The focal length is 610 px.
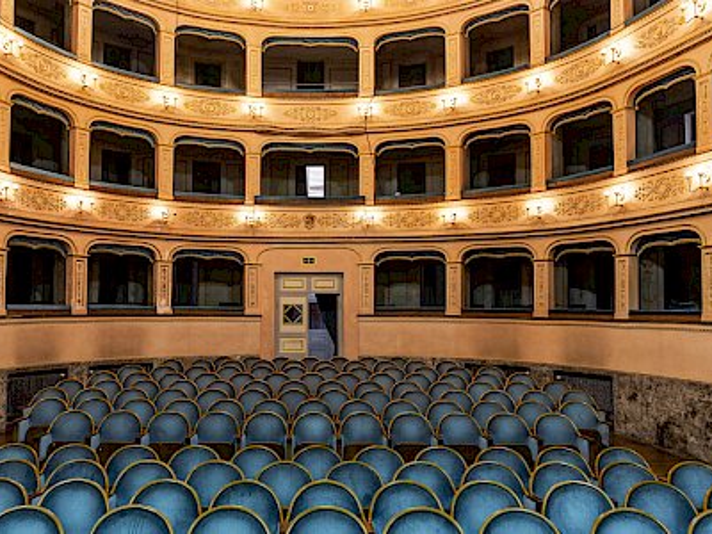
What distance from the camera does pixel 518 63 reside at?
64.7 ft

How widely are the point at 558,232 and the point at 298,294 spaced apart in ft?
25.9

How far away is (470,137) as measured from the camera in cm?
1856

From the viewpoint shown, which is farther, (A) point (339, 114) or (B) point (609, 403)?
(A) point (339, 114)

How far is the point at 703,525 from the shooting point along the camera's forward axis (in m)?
5.37

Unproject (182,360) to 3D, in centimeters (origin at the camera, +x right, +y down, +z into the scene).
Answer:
(-509, 274, 1750)

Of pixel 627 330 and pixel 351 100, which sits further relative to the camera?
pixel 351 100

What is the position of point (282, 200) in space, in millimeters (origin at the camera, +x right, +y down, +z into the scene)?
(-2352, -2109, 19166)

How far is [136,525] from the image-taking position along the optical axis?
16.0 feet

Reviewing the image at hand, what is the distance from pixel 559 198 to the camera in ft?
54.7

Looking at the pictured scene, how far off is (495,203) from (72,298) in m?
12.1

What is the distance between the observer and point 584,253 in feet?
59.3

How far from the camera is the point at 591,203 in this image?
1574 cm

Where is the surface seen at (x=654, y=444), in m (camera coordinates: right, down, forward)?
(6.05, 3.62, 13.03)

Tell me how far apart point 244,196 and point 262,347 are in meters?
4.81

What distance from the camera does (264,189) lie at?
20852 millimetres

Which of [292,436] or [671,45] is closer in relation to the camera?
[292,436]

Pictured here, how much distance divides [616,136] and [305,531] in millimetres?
13321

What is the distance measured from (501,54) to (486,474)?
655 inches

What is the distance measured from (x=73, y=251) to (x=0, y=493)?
1140 centimetres

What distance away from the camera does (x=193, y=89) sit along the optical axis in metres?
18.2

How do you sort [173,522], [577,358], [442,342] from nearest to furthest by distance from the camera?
[173,522] < [577,358] < [442,342]

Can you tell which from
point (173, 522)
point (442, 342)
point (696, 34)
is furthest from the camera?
point (442, 342)
